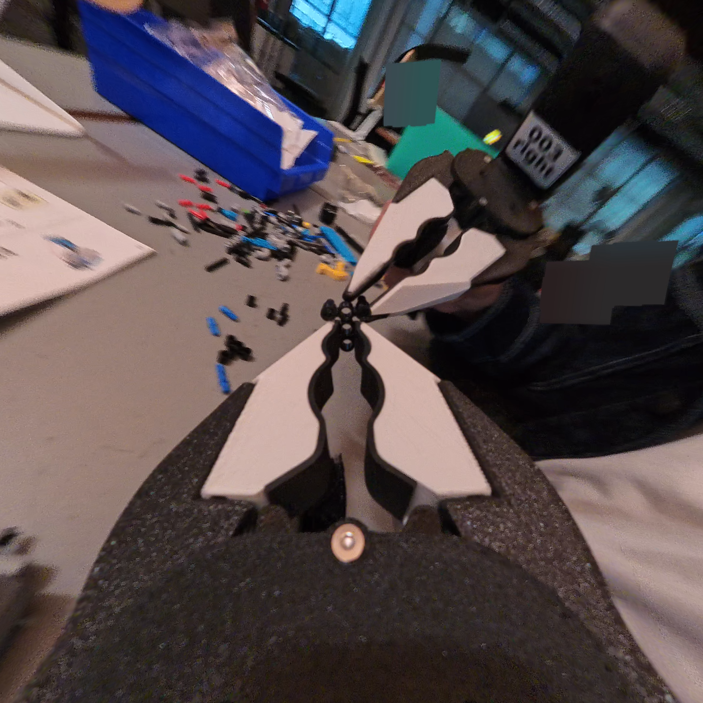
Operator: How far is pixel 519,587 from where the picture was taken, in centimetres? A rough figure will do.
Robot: Estimated at 5 centimetres.
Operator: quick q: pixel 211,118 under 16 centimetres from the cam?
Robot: no
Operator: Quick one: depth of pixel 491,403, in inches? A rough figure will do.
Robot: It's 14 inches away.
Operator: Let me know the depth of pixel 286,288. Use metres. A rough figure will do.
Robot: The depth is 0.32 metres.
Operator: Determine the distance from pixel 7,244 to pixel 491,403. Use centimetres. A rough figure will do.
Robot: I'd say 44 centimetres.
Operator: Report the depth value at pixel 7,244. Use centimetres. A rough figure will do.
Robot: Around 19 centimetres.
